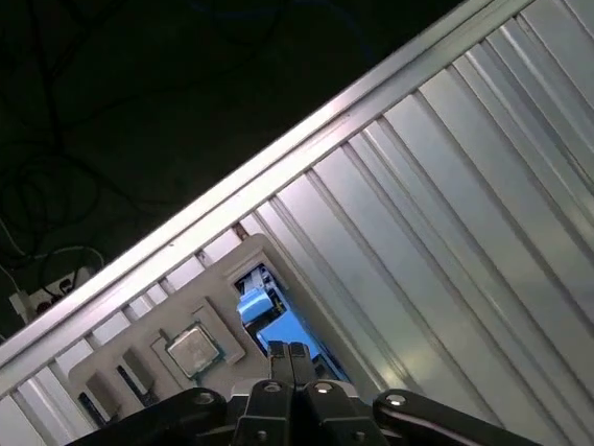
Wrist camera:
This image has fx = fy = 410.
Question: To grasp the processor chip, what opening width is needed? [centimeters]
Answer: 3.3

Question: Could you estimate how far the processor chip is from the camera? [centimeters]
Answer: 33.7

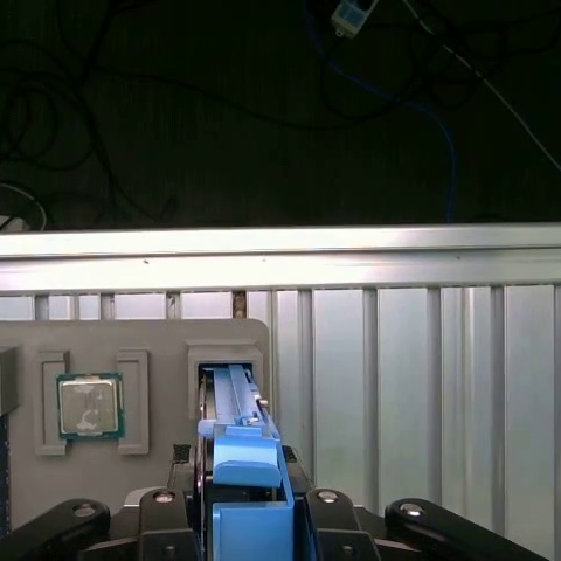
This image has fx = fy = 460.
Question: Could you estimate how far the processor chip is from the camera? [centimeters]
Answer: 26.0

